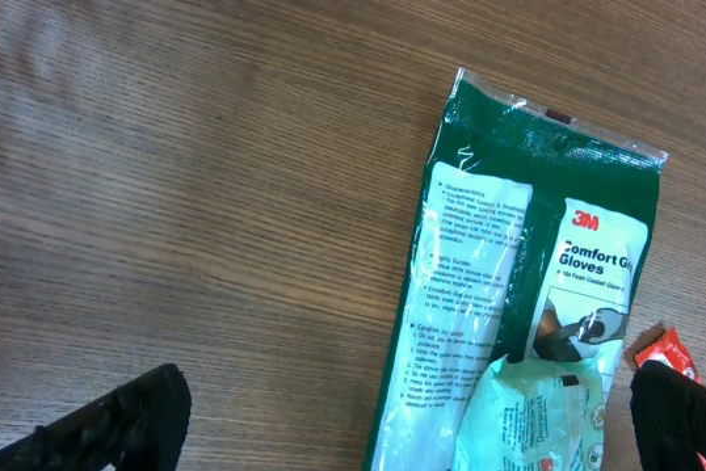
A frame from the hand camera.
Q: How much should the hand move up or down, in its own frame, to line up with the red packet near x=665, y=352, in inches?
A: 3.9 in down.
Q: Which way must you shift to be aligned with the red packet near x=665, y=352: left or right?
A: Right.
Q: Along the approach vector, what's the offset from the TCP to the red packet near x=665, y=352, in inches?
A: 4.9 in.
